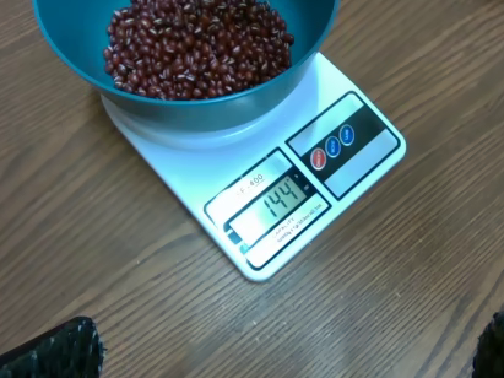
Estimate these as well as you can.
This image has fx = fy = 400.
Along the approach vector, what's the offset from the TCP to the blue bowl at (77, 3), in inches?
Estimated 7.9 inches.
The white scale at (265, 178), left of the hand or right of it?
Left, I think.
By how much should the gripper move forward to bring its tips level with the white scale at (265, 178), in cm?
Close to 17.8 centimeters.
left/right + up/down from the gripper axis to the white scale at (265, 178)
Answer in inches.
The gripper should go 0.8 inches to the left and 1.3 inches down.
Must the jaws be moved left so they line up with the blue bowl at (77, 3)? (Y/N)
Y
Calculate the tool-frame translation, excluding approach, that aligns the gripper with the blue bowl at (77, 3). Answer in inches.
The sideways and vertical offset from the gripper's axis to the blue bowl at (77, 3) is 5.3 inches to the left and 2.9 inches up.
